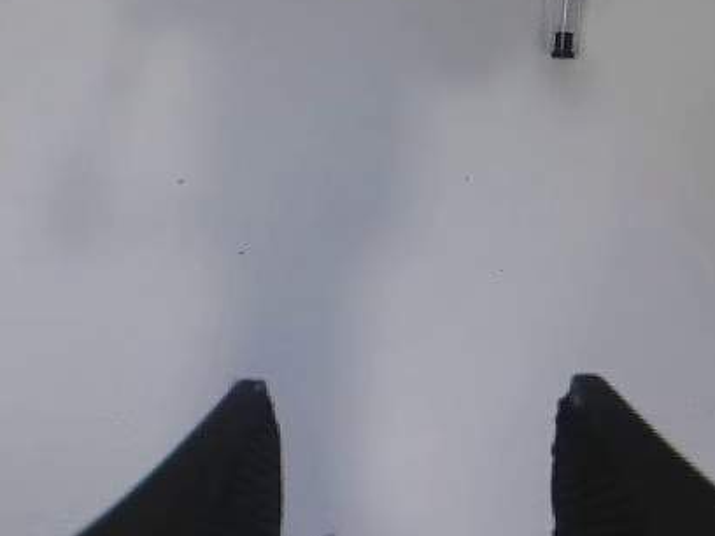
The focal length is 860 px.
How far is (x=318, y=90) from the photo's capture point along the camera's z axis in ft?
1.017

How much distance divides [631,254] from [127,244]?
0.604 feet

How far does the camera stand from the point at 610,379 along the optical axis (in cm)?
31.7

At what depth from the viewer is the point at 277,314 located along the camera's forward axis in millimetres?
317

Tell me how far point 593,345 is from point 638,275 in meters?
0.031

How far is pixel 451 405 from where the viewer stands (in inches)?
12.56

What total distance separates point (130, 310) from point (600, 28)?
199 mm

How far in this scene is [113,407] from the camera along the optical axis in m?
0.321

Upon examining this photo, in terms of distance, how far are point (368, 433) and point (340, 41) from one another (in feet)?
0.472

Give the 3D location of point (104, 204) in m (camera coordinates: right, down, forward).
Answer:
(-0.090, -0.023, 0.315)

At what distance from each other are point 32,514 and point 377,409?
12.8cm

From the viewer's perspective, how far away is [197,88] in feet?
1.020

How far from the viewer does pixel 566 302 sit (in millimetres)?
315

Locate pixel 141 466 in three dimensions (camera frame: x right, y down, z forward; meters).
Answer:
(-0.077, 0.071, 0.323)

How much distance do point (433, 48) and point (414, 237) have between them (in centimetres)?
6.9

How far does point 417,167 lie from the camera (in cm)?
31.2

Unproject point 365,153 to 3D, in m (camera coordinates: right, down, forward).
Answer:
(0.003, -0.042, 0.312)

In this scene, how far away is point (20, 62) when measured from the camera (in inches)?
12.26
